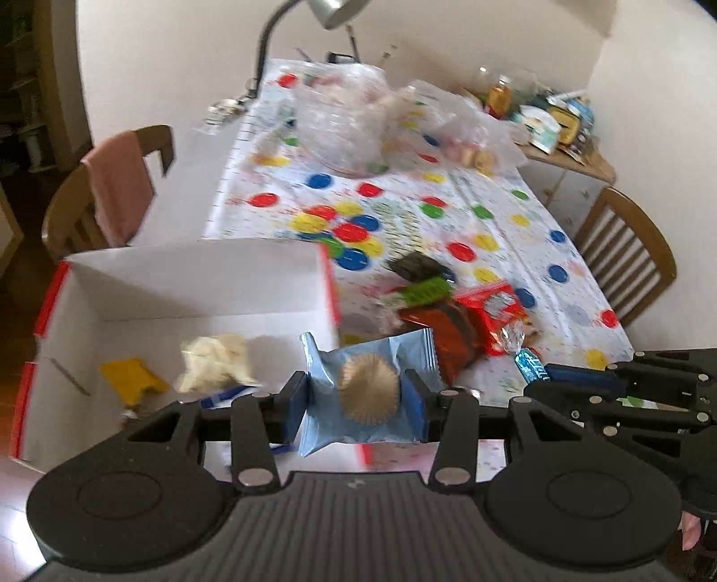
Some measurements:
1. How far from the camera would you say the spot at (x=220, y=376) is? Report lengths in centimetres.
28.2 cm
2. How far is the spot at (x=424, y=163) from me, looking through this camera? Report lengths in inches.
26.2 in
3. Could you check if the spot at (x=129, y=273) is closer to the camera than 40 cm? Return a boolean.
true
